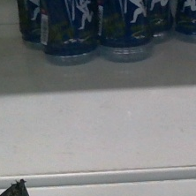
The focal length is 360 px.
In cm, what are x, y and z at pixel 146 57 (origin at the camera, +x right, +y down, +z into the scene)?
(6.1, -5.1, 44.8)

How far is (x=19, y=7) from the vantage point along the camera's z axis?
1.594ft

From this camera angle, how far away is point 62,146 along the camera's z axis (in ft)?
0.954

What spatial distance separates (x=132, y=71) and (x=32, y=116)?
0.448ft

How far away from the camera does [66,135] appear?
0.305m

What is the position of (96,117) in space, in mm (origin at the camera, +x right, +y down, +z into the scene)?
(-1, 19, 327)

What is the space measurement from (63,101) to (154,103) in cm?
9.1

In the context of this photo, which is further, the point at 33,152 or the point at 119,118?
the point at 119,118

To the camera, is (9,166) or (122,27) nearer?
(9,166)

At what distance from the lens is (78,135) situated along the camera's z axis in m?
0.303

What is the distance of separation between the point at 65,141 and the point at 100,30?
0.189 metres

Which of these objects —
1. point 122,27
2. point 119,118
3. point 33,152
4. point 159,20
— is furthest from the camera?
point 159,20

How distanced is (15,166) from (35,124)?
6.2 cm

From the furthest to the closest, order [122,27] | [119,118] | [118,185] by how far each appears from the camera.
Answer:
[122,27] > [119,118] > [118,185]

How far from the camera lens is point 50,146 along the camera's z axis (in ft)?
0.960

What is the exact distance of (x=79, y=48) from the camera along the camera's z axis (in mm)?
433

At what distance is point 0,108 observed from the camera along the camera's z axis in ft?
1.190

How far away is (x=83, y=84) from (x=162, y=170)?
6.75 inches

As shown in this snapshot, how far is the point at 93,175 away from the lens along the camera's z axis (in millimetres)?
254

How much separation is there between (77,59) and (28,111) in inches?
4.47

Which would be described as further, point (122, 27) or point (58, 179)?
point (122, 27)

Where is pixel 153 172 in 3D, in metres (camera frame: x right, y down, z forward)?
(0.040, 0.054, 0.250)

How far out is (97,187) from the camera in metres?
0.255
